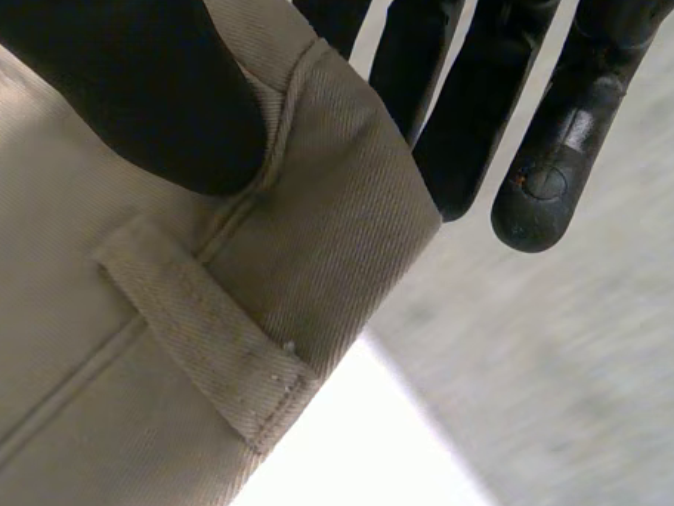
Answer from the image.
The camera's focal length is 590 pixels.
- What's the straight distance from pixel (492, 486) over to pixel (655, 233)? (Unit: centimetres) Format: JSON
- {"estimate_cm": 32.2}
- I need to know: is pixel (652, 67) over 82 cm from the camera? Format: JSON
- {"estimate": false}
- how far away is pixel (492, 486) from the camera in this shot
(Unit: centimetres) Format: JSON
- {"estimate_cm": 64.7}
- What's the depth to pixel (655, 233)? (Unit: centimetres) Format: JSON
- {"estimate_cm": 55.6}
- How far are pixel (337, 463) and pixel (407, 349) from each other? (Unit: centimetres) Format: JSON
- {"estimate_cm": 20.9}
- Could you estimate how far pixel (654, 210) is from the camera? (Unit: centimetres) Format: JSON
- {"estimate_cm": 55.5}
